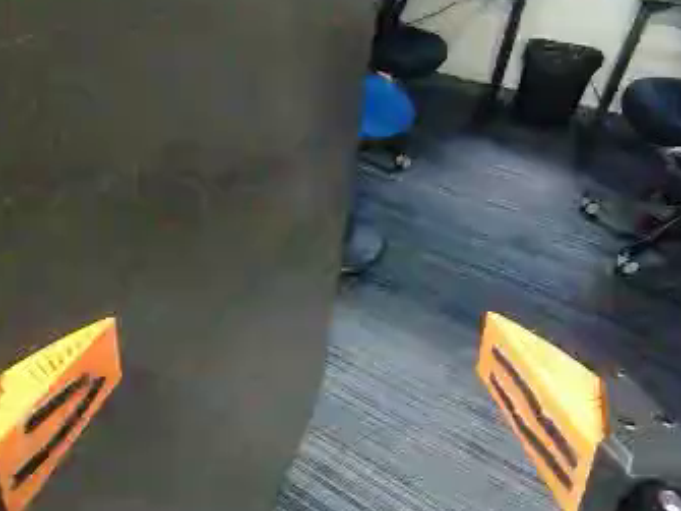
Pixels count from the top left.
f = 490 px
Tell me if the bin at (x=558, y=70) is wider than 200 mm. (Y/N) Y
